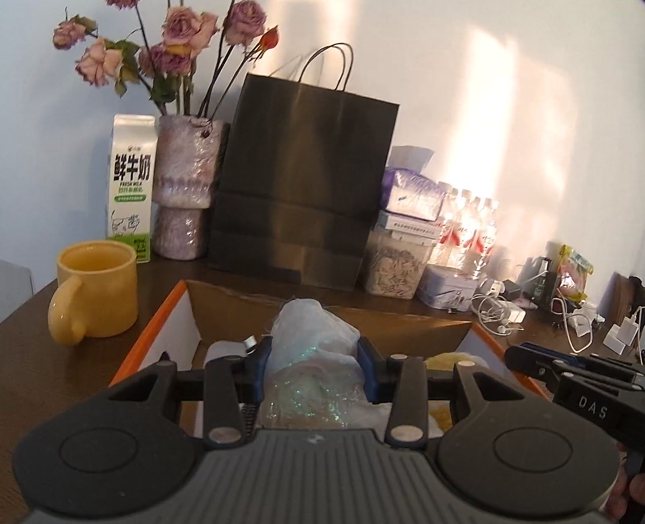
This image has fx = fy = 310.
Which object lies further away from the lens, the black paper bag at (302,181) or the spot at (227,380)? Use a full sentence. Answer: Measured from the camera, the farther of the black paper bag at (302,181) and the spot at (227,380) is the black paper bag at (302,181).
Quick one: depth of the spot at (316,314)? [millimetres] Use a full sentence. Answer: The distance from the camera to the spot at (316,314) is 142 mm.
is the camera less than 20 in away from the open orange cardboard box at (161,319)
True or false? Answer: True
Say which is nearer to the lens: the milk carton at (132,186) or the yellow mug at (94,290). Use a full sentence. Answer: When the milk carton at (132,186) and the yellow mug at (94,290) are compared by distance to the camera, the closer is the yellow mug.
